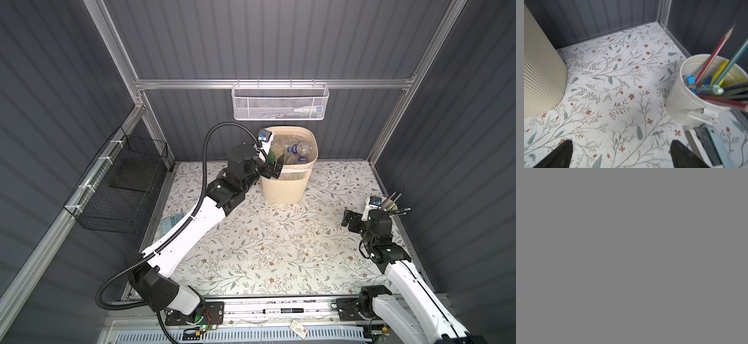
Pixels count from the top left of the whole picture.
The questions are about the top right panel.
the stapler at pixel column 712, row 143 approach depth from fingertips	2.4 inches
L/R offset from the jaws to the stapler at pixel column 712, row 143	Right: 6.7 inches
